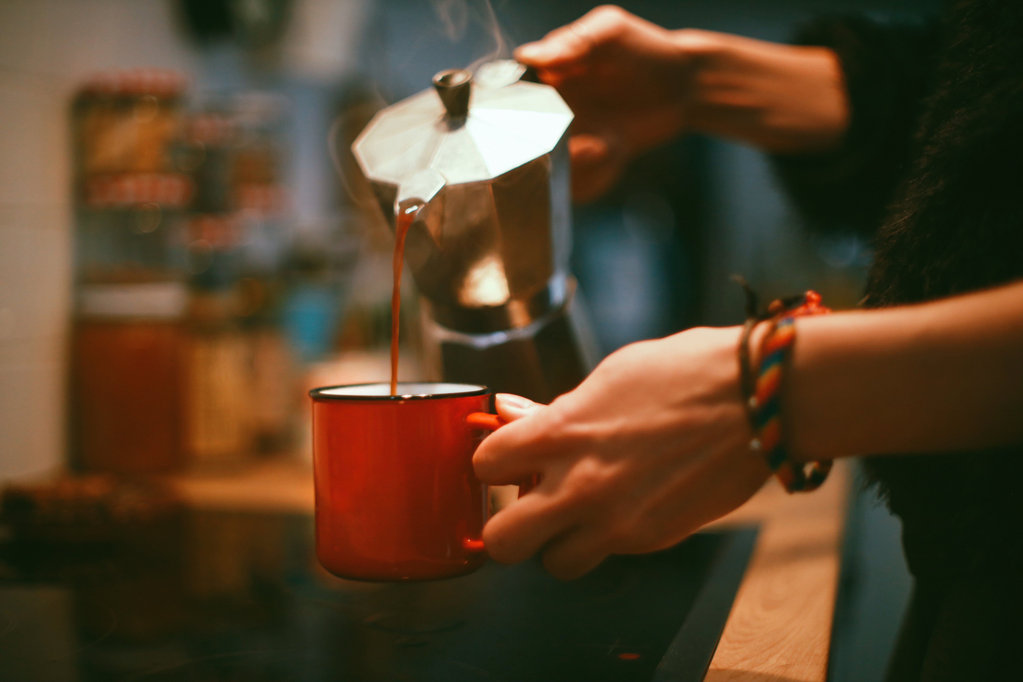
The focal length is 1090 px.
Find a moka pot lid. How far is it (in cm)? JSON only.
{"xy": [464, 128], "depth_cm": 50.4}
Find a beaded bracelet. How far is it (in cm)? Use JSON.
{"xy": [770, 384], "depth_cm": 38.3}
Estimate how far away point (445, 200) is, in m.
0.486
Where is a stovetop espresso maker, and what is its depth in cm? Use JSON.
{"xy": [487, 223], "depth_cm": 49.5}
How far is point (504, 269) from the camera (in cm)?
51.3
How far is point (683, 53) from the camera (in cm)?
73.0
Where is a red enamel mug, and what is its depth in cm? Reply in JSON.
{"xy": [399, 480], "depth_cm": 45.1}
